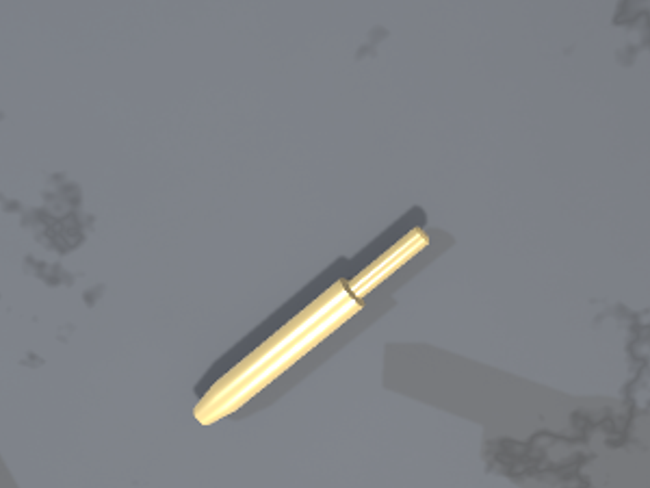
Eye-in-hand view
The depth of the plug at (302, 332) is 16.1 cm.
The vector from the spot at (256, 27) to the plug at (302, 332) has a length of 5.7 cm.
Looking through the camera, the spot at (635, 391) is about 17.6 cm away.
By my estimate, the spot at (256, 27) is 14.4 cm from the camera.
